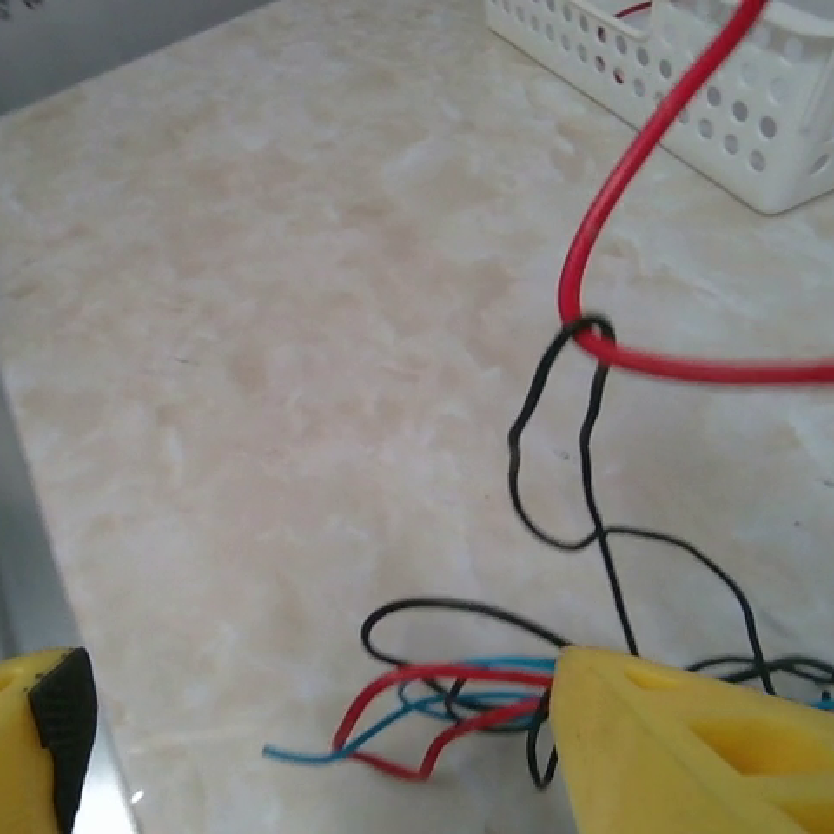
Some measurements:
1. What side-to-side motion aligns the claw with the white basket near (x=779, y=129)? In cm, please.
right by 17.7
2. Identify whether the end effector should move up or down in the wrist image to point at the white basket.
up
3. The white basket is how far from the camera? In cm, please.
25.9
